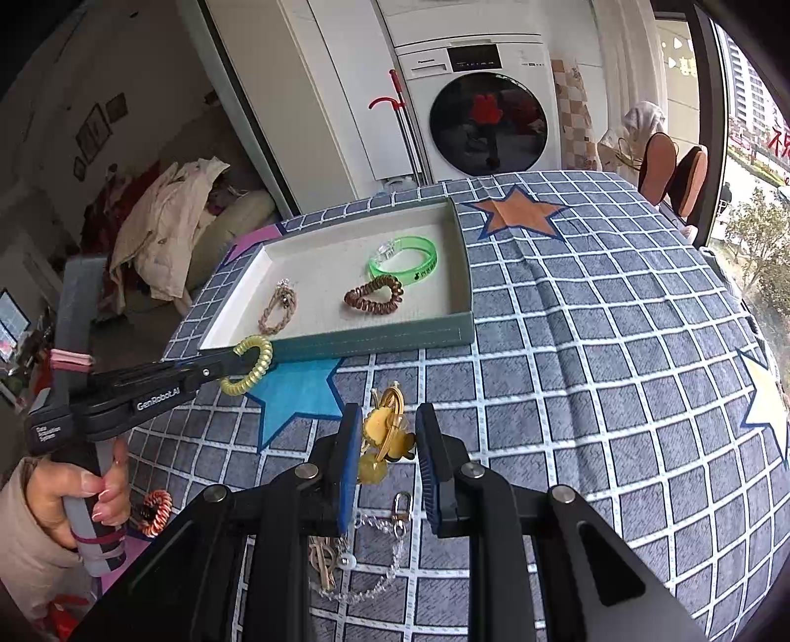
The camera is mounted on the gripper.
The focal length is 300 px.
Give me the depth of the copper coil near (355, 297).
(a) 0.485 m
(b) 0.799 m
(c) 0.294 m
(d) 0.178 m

c

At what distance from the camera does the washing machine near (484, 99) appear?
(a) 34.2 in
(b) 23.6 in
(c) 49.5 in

a

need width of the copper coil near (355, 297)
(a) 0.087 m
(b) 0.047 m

b

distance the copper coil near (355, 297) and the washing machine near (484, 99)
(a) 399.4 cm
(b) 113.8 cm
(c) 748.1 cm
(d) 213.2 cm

b

